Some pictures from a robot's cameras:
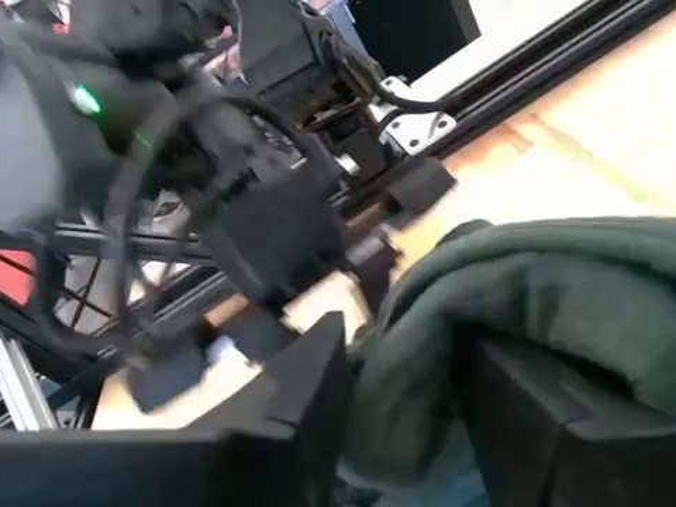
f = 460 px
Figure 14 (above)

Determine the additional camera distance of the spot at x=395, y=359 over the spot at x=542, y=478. 1.0in.
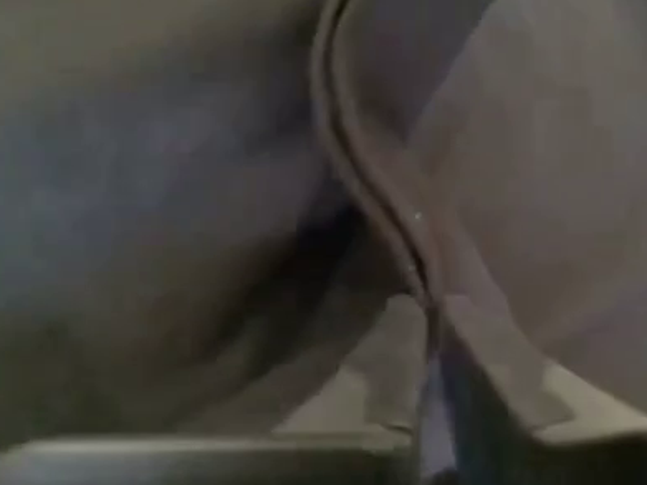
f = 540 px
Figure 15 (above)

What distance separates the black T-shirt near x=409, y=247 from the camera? 4.4in.
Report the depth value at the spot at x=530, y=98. 8.6in.
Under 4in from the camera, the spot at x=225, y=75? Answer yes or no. No.
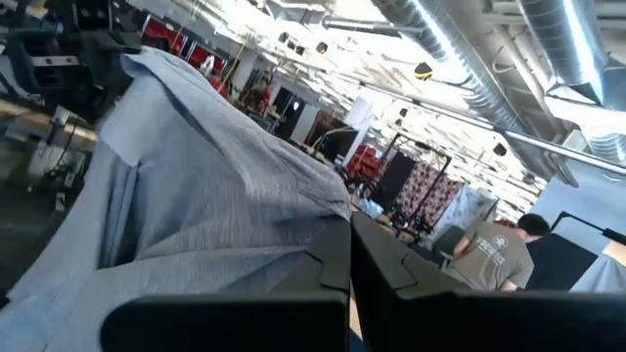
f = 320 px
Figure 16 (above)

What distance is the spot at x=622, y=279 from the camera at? 113.8in.
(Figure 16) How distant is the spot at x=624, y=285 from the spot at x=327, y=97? 159.4in.
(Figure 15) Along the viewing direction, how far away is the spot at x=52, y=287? 5.3in.
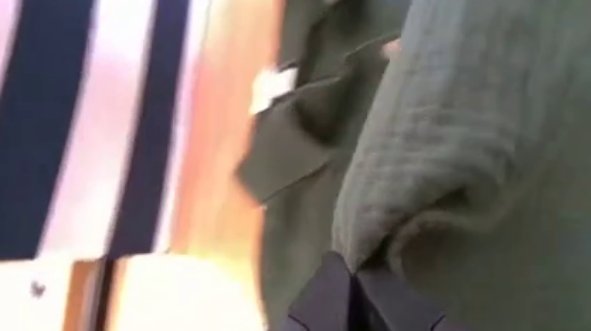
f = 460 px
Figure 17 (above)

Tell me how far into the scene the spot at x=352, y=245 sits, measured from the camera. 4.0in.
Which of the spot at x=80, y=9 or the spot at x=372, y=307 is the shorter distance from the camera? The spot at x=372, y=307.
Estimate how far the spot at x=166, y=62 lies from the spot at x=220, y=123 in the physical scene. 3.2in.
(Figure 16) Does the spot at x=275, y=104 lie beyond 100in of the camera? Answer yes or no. Yes.
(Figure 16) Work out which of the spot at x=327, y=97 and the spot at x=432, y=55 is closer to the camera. The spot at x=432, y=55.
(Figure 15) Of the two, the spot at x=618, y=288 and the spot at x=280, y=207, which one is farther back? The spot at x=618, y=288.
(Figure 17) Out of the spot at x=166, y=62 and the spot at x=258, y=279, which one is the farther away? The spot at x=166, y=62.
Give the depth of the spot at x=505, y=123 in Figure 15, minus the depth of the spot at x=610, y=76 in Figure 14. -5.5in.
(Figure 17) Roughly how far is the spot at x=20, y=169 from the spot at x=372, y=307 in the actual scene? 13.3in.
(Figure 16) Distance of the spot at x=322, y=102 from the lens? 197.5in.
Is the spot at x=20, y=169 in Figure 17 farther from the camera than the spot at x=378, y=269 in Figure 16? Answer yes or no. Yes.
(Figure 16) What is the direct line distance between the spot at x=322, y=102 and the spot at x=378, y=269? 200.2in.
